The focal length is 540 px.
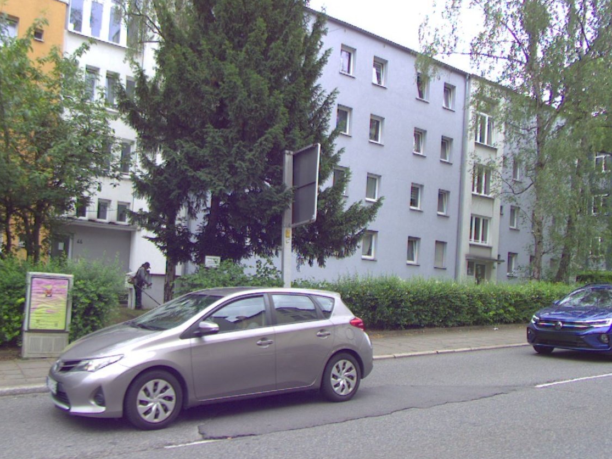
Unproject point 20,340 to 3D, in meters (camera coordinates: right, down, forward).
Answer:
(-4.82, 1.78, 8.50)

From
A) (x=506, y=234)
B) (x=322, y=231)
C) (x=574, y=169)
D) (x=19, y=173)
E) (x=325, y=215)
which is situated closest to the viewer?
(x=19, y=173)

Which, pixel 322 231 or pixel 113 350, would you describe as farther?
pixel 322 231

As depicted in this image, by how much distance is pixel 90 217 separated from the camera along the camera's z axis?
2218 centimetres

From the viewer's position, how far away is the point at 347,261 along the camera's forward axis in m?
26.3

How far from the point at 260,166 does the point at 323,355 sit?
6028 mm

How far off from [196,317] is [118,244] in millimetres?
18895

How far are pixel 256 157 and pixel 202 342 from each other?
5.96 meters

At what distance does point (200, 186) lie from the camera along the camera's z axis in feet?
38.8

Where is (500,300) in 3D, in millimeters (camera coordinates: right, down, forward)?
(5809, 2097, 17288)

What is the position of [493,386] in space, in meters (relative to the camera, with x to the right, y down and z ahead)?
(2.63, 2.15, 8.00)

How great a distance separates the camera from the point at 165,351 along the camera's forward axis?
5563mm

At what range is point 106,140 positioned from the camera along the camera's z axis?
11769mm

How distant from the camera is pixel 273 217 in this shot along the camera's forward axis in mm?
13735

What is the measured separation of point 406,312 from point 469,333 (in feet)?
5.24

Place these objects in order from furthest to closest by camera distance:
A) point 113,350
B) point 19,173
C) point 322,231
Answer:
point 322,231
point 19,173
point 113,350

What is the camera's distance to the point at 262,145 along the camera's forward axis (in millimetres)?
11108

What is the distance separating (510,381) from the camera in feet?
27.8

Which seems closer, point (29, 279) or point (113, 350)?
point (113, 350)

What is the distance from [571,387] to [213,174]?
24.2ft

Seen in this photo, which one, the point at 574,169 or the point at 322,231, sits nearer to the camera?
the point at 322,231

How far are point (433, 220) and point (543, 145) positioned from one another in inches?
405

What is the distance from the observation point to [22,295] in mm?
8674
